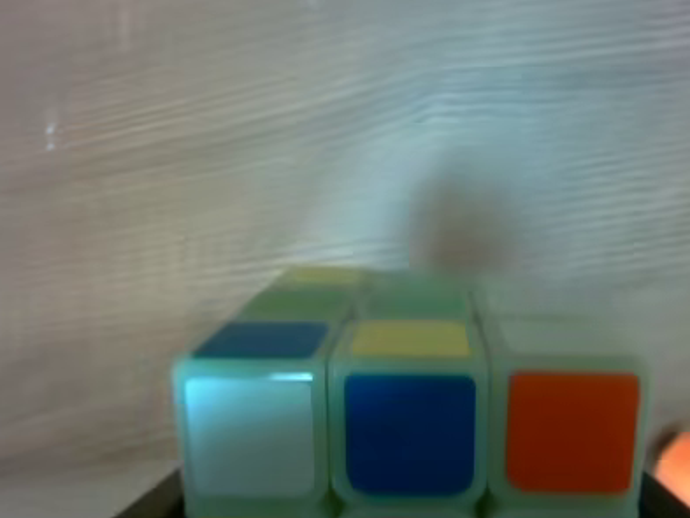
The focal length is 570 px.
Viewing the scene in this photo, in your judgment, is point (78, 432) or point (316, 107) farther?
point (78, 432)

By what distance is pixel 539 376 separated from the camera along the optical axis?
61 millimetres

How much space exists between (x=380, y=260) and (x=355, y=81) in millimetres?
84

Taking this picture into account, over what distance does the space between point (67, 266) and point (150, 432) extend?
0.316 ft

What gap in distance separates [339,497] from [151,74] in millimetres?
269

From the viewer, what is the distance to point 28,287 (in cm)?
31.6

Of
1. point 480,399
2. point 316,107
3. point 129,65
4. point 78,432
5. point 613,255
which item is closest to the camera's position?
point 480,399

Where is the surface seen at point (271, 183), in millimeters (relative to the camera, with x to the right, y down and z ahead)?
(-34, -36, 280)

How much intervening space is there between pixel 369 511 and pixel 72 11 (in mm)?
307

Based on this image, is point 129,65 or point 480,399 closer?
point 480,399

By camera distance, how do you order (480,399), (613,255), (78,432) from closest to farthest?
1. (480,399)
2. (613,255)
3. (78,432)

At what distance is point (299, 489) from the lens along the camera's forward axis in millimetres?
68

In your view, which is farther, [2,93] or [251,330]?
[2,93]

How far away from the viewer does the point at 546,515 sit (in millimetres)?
64

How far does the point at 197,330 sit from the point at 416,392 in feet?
0.810

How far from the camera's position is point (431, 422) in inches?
2.52

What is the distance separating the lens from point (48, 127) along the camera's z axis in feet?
1.002

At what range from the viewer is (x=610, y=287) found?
24.8 cm

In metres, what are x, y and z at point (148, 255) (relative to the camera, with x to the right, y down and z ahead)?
(-0.098, -0.002, 0.298)

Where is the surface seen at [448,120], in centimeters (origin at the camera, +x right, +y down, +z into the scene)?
(4.8, -6.3, 25.9)

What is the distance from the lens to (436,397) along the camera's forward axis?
0.063 meters

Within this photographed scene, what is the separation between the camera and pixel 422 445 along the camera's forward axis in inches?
2.55

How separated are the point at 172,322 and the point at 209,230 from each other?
51mm
